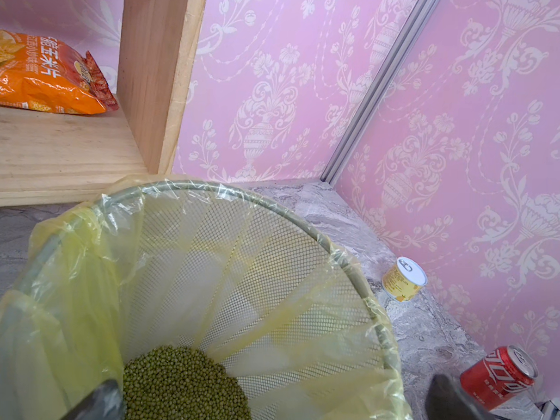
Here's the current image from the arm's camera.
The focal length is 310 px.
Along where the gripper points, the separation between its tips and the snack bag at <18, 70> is 27.8 cm.
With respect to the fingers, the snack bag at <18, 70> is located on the left.
